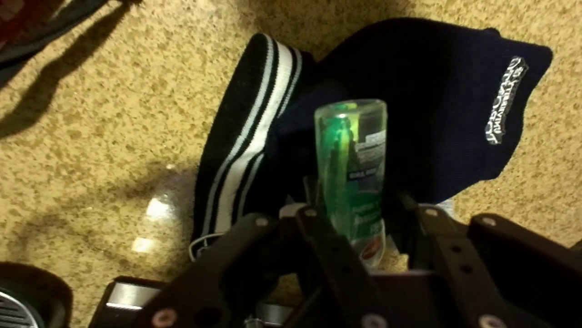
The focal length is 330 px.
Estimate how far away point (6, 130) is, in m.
0.264
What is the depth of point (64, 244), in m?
0.305
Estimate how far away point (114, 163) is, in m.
0.289
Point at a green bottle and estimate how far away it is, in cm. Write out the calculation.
Position in the image: (353, 159)
Edges: (318, 183), (383, 183)
Size in the image = 383 - 318 = 65 px
Real size ~ 3.1 cm
Distance from the camera = focal length * real size / size in the image = 330 * 3.1 / 65 = 15.7 cm
